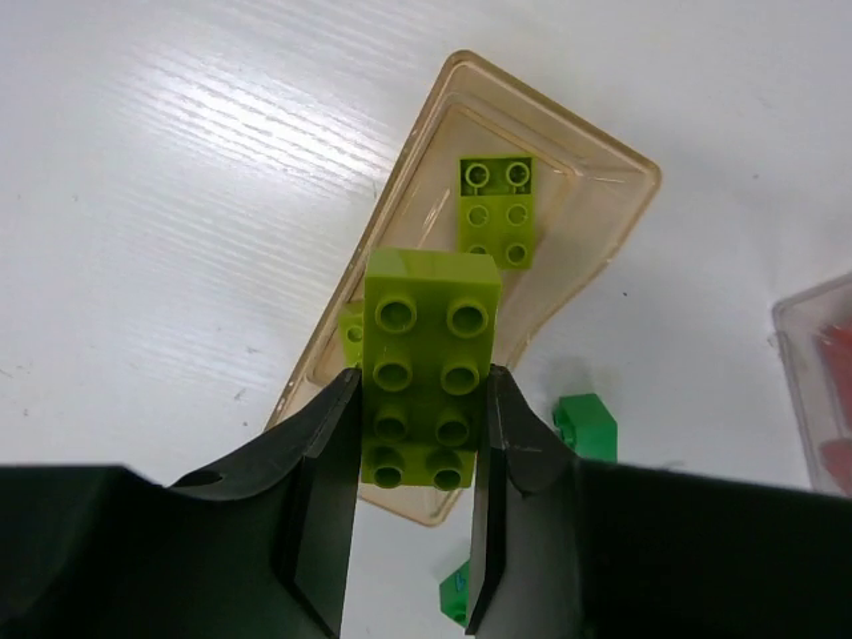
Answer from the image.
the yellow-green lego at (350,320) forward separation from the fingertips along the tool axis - 64 mm
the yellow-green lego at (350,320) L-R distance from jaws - left 27 mm
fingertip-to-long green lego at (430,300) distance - 35 mm
